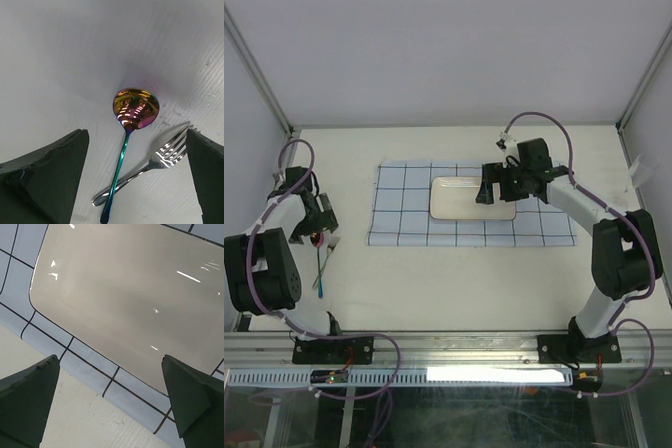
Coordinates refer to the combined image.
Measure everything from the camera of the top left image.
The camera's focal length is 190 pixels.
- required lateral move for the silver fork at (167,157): Right.
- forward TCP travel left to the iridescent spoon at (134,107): 12 mm.
